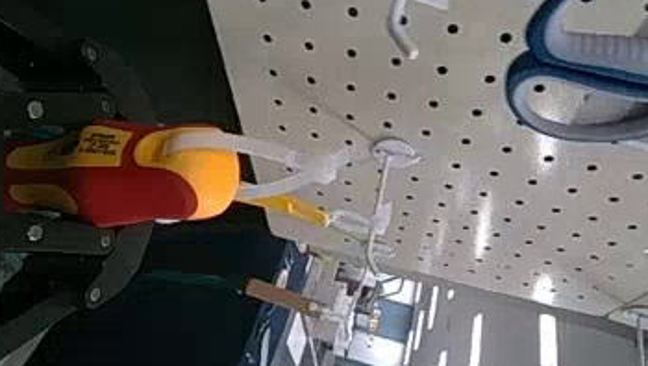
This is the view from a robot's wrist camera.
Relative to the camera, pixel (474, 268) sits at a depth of 42.8 centimeters.
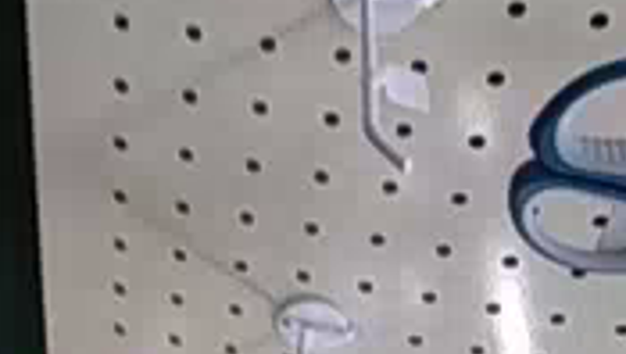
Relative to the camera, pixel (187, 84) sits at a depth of 30.6 centimeters.
